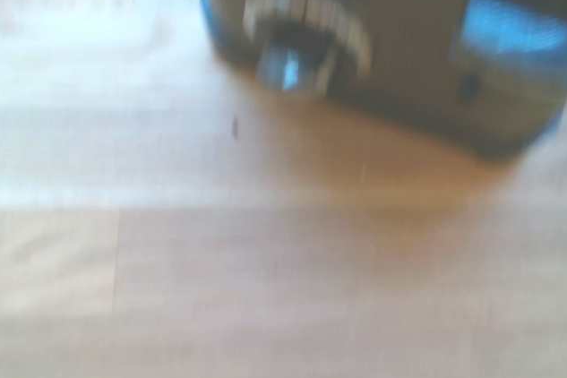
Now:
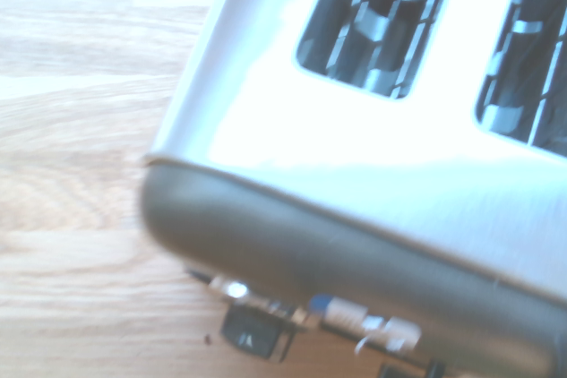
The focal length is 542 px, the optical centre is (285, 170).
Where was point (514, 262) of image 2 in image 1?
out of view
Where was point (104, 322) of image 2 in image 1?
[119, 109]
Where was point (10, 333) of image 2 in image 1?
[13, 120]
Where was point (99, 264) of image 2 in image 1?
[113, 49]
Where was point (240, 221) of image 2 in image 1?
out of view
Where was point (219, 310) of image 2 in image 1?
[247, 99]
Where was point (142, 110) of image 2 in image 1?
out of view
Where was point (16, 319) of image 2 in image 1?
[20, 105]
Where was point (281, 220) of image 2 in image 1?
out of view
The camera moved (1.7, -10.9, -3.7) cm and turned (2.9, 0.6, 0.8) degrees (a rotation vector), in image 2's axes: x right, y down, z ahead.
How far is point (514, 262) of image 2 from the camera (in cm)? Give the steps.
Match in image 1: out of view, so can't triangulate
Depth ≈ 15.9 cm
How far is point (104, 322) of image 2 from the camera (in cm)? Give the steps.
Match in image 1: (119, 109)
Lens distortion: small
Corrected for the turn = (119, 109) rotated by (-2.9, -0.6, -0.8) degrees = (113, 139)
Shift in y = 139 - 322 = -183 px
Pixels from centre = 139 - 170 = -31 px
Depth = (focal length · move down - pixels from centre · move ahead) / shift = (542 · (-10.9) - (-31) · (-3.7)) / (-183) = (-5907.8 - 114.7) / (-183) = -6022.5 / (-183) = 32.9 cm
